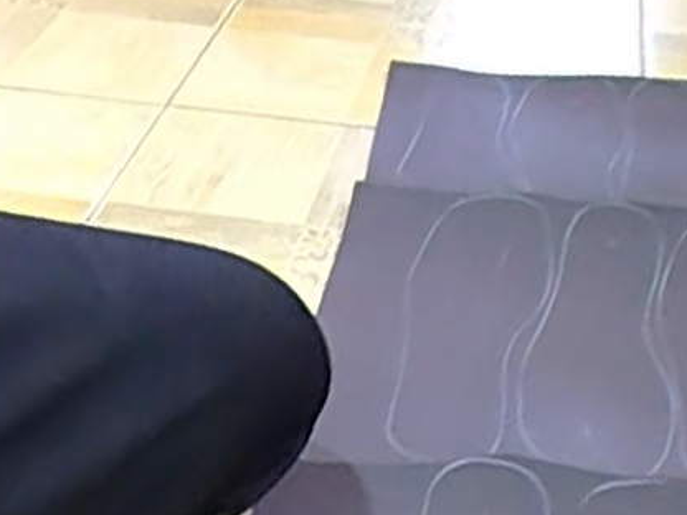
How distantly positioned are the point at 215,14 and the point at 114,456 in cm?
72.1

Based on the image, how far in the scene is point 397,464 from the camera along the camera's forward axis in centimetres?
62.9

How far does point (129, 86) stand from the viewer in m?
1.024

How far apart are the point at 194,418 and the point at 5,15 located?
76.5 cm

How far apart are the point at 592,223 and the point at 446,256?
0.341ft

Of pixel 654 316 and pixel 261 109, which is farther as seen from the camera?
pixel 261 109

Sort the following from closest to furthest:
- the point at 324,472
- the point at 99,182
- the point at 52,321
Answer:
the point at 52,321 < the point at 324,472 < the point at 99,182

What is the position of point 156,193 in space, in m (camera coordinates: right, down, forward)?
(-0.141, -0.048, 0.876)

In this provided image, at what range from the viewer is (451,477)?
2.018 ft

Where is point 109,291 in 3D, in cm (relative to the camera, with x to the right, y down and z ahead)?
(-9.8, 1.4, 49.1)

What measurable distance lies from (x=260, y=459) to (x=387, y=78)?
1.879 ft

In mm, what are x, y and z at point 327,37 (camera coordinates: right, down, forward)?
(-15, -210, 1095)

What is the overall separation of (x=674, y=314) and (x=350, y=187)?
0.845 feet

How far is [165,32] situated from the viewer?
109.9 cm

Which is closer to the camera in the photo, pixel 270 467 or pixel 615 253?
pixel 270 467

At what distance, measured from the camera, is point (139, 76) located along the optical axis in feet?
3.414

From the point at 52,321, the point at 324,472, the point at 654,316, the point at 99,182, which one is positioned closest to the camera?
the point at 52,321

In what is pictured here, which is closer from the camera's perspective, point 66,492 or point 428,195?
point 66,492

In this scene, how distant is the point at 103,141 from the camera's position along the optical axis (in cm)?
95.6

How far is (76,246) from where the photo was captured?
0.527 meters

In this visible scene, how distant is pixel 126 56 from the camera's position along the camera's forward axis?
107.4 centimetres

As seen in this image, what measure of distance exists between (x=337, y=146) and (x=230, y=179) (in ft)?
0.289

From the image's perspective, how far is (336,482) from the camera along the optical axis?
62.8 cm
